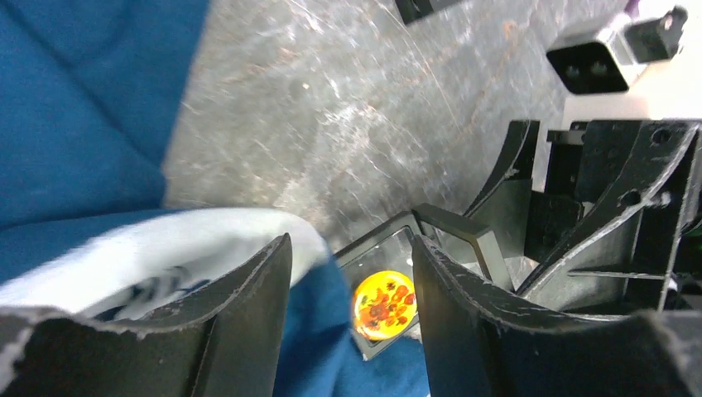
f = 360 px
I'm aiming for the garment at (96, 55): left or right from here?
The answer is left.

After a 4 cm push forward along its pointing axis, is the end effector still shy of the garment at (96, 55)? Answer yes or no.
yes

